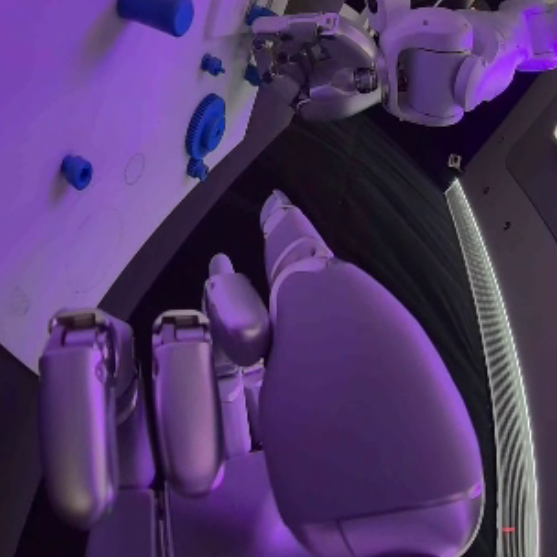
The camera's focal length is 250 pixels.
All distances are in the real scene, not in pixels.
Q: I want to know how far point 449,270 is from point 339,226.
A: The distance from point 449,270 to point 339,226 is 113.8 centimetres.
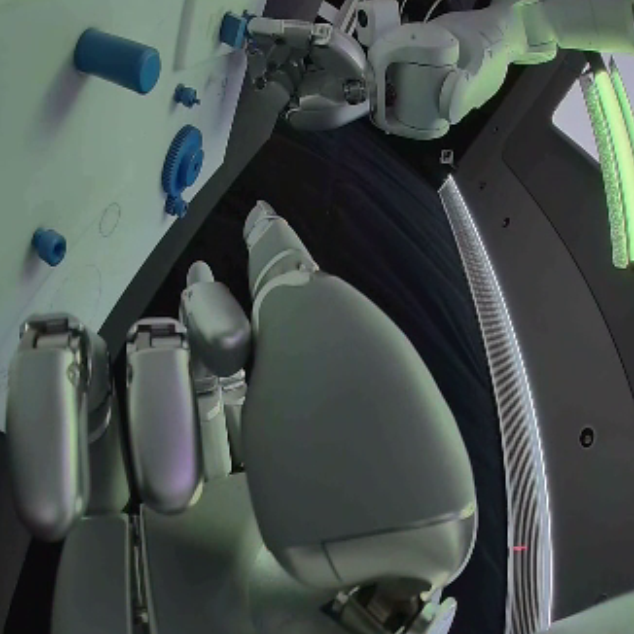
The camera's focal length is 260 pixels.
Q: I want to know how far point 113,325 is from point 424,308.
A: The distance from point 113,325 to point 424,308 is 138.0 centimetres.
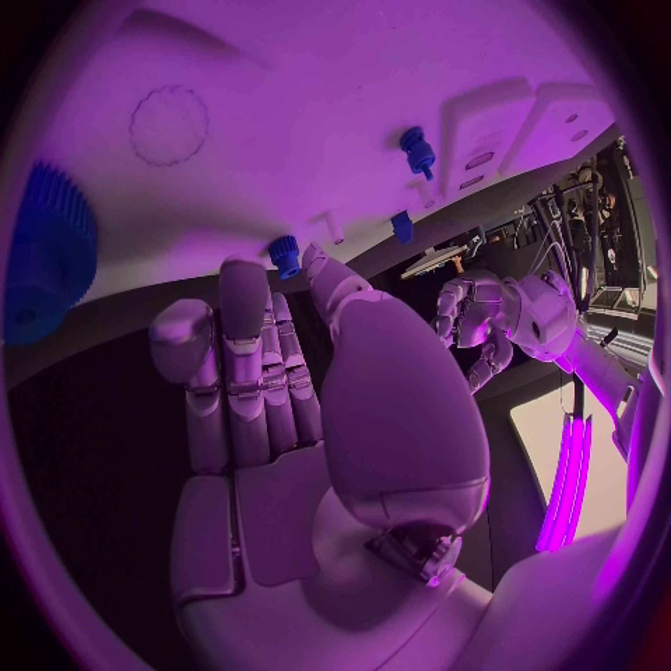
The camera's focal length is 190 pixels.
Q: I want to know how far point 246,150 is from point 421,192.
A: The distance from point 246,150 to point 421,192 is 14.1 centimetres.
